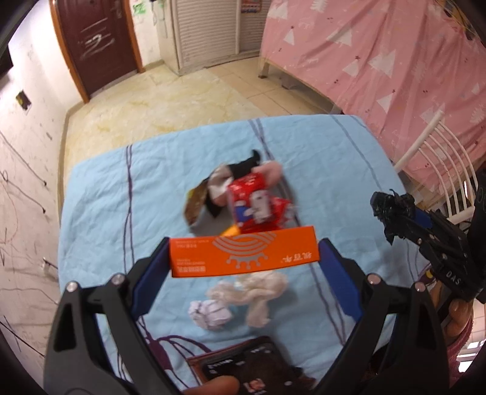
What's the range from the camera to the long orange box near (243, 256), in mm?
102 mm.

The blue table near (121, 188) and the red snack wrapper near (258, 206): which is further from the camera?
I think the blue table.

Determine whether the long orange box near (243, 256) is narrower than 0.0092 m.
Nope.

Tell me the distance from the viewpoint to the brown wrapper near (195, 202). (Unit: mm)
It's roughly 177 mm from the lens.

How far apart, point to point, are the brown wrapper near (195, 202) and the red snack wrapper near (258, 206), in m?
About 0.060 m apart.

